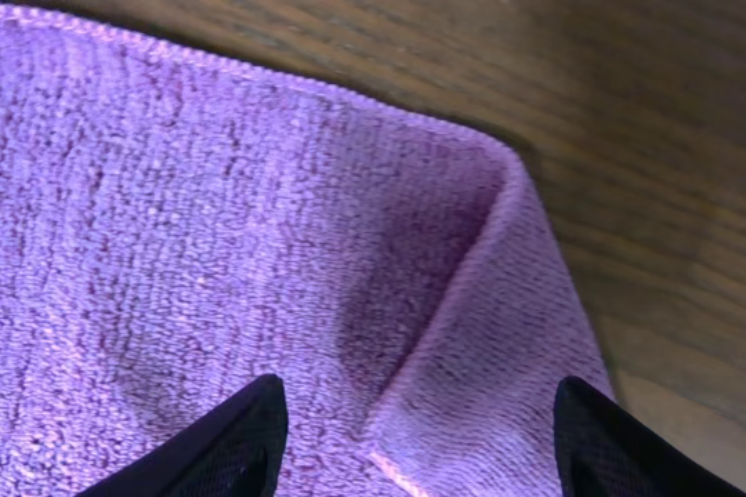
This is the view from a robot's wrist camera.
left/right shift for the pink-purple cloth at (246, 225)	Left 4.6 cm
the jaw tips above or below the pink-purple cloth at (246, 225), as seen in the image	Below
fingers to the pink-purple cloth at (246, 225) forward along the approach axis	4.1 cm
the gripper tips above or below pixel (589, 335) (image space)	Below
